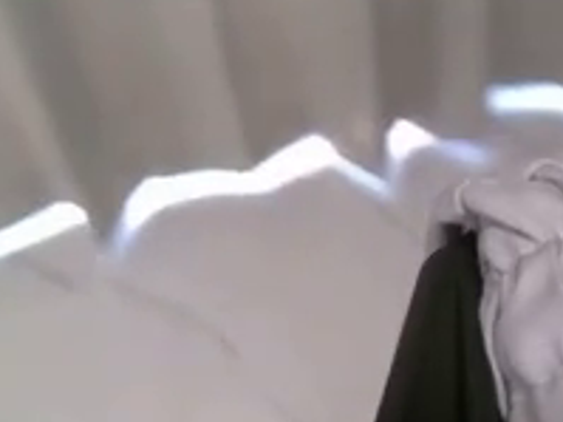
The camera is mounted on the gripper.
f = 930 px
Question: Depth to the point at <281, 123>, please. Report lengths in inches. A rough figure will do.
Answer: 55 in

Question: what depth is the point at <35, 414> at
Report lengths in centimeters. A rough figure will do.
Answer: 122 cm

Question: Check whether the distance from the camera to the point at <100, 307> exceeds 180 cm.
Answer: No

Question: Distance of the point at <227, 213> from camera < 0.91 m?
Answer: No

